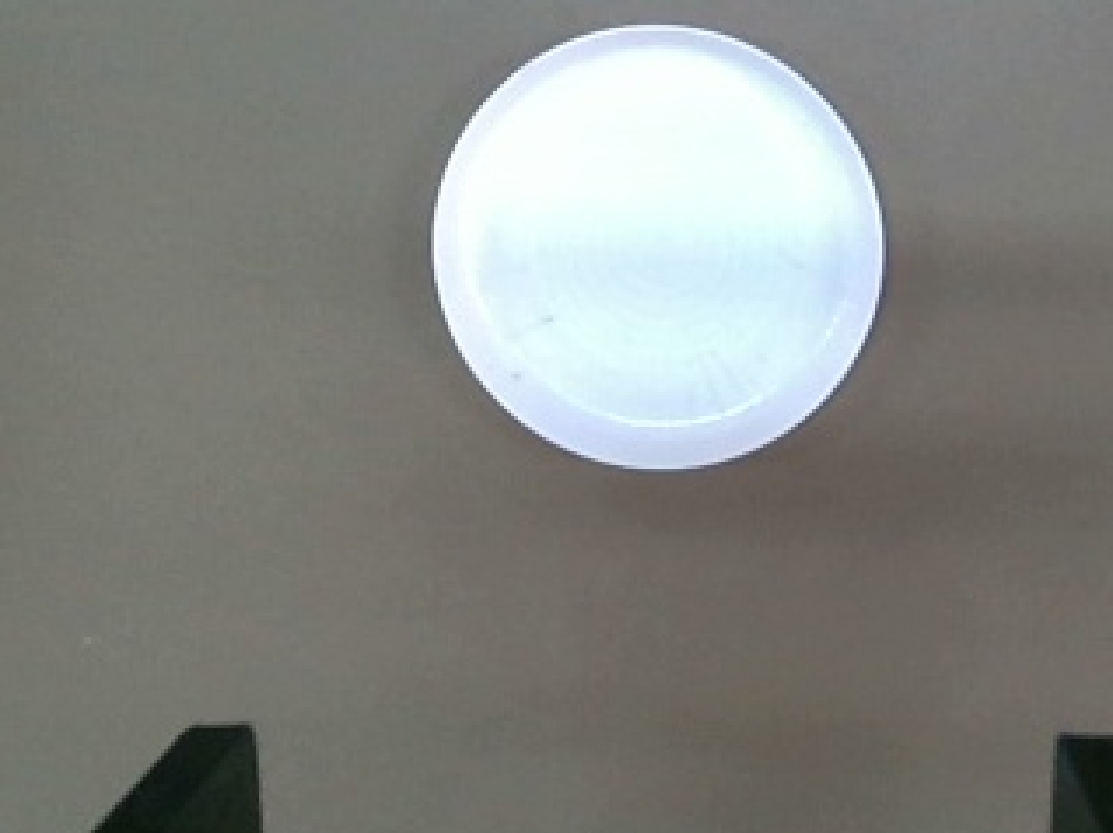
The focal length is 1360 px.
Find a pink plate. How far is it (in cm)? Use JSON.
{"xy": [663, 246], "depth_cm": 57.0}
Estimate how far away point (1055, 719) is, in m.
0.605
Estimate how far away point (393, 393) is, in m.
0.589
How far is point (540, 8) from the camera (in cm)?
56.1
